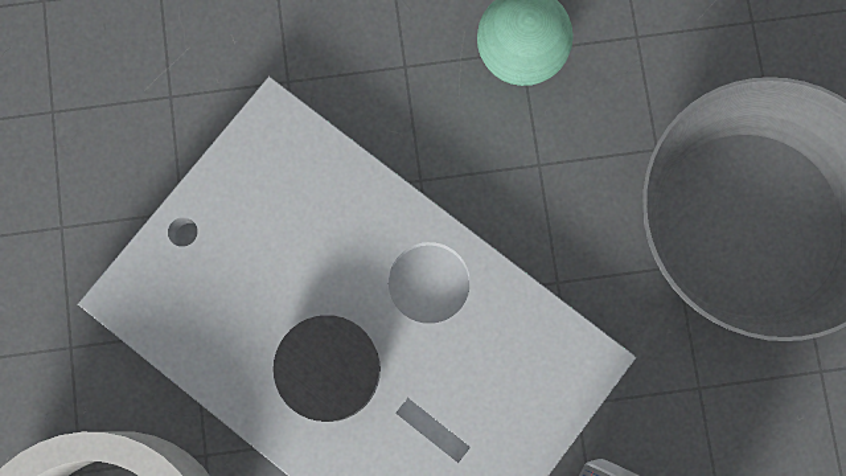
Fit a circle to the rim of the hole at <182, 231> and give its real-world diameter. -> 1.3 cm
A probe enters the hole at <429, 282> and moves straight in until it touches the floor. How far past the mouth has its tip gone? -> 0.8 cm
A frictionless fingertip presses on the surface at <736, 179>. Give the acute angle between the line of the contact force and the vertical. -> 0°
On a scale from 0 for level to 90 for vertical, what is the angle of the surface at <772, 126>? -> 68°
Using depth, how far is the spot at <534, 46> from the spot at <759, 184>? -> 12.2 cm
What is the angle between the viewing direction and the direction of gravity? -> 10°
